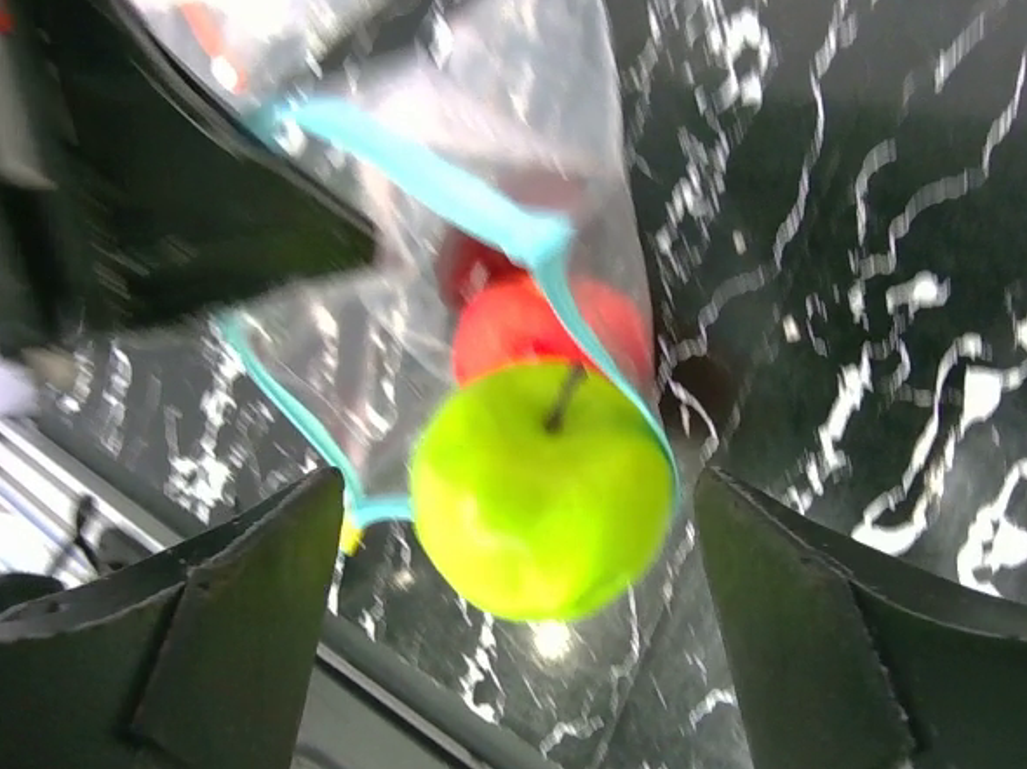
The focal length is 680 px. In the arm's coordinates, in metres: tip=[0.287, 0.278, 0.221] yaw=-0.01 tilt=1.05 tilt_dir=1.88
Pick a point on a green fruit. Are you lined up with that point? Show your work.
Green fruit: pixel (554, 521)
Where the gripper would land if lowered straight down: (587, 481)
Offset right in the image ≈ -0.007 m
Offset up in the image ≈ -0.010 m
Image right, in the arm's axes = (cos(yaw), sin(yaw)) = (cos(-0.01), sin(-0.01)) = (1.000, -0.010)
Image up, in the arm's axes = (-sin(yaw), cos(yaw)) = (0.010, 1.000)
Move = offset right × image right + offset up × image up = -0.007 × (1.000, -0.010) + (-0.010) × (0.010, 1.000) = (-0.007, -0.010) m
Goal = tip + move = (0.287, 0.278) + (-0.007, -0.010) = (0.280, 0.268) m
Length of the move = √((-0.007)² + (-0.010)²) = 0.012 m
Lined up (within 0.02 m)? 0.012 < 0.02, so yes
